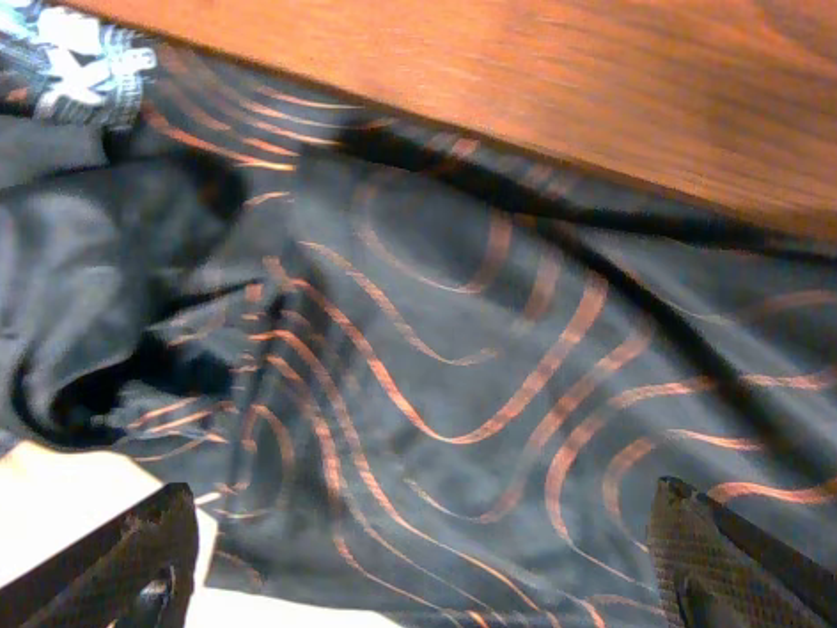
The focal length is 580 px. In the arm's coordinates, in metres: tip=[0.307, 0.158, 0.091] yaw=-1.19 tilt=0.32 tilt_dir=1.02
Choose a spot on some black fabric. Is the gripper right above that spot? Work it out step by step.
Black fabric: at (401, 334)
Where the gripper would land: (480, 370)
Error right in the image ≈ -0.027 m
Error up in the image ≈ 0.011 m
Image right, in the arm's axes = (cos(yaw), sin(yaw)) = (cos(-1.19), sin(-1.19)) = (0.372, -0.928)
Image up, in the arm's axes = (-sin(yaw), cos(yaw)) = (0.928, 0.372)
Move = error right × image right + error up × image up = -0.027 × (0.372, -0.928) + 0.011 × (0.928, 0.372) = (0.000, 0.029) m
Goal = tip + move = (0.307, 0.158) + (0.000, 0.029) = (0.307, 0.187) m
Length of the move = √(0.000² + 0.029²) = 0.029 m
Lined up (within 0.02 m)? 0.029 ≥ 0.02, so no
